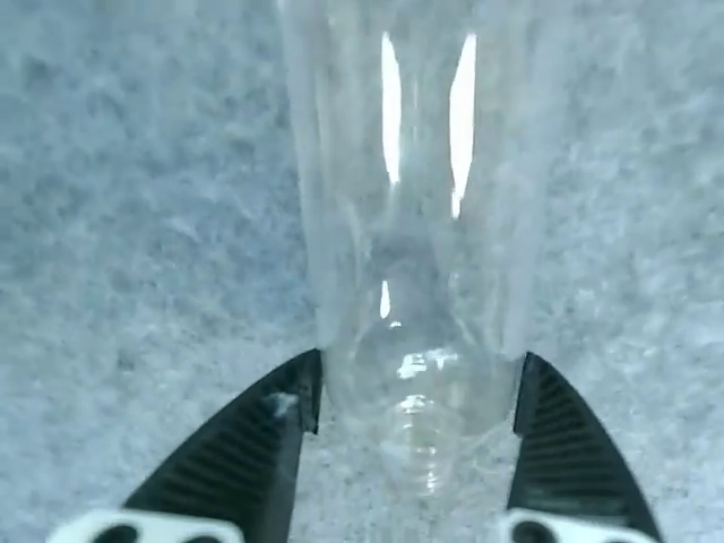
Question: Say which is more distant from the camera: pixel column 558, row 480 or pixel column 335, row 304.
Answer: pixel column 335, row 304

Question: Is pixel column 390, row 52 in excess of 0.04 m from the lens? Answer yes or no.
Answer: yes

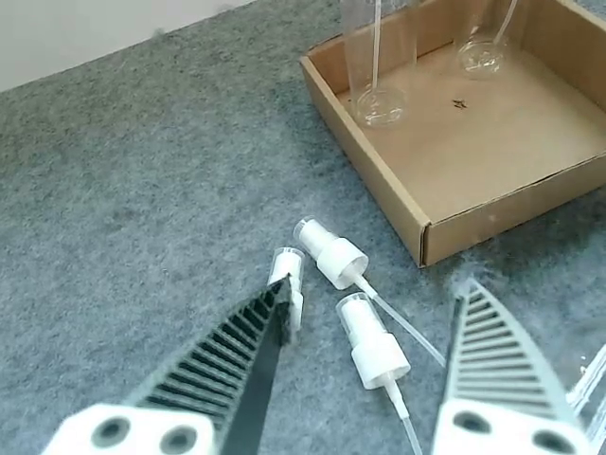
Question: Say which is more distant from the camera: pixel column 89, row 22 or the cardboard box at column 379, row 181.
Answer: pixel column 89, row 22

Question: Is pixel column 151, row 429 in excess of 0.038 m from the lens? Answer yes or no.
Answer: yes

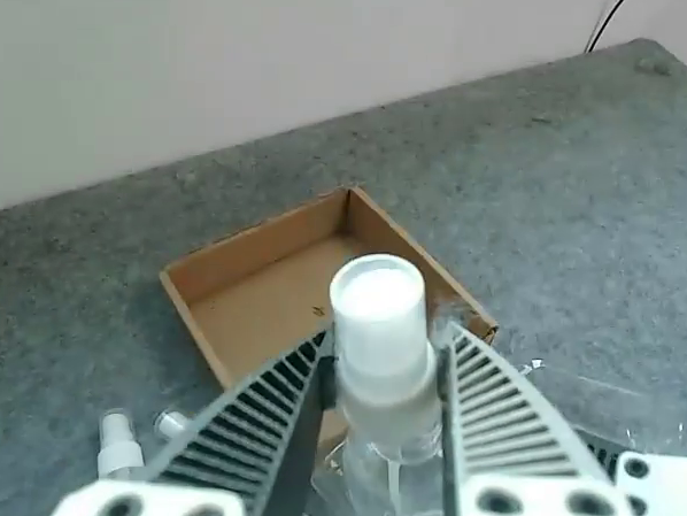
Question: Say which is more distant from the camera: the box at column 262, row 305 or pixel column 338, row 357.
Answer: the box at column 262, row 305

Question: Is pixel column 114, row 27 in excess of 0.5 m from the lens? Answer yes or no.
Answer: no

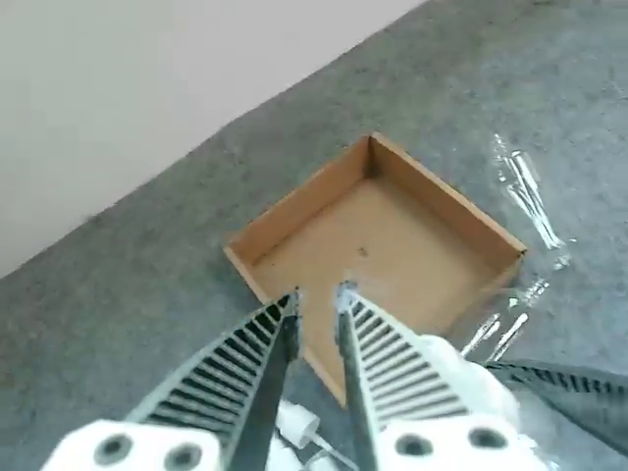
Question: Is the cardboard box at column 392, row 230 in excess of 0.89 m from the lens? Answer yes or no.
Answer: no

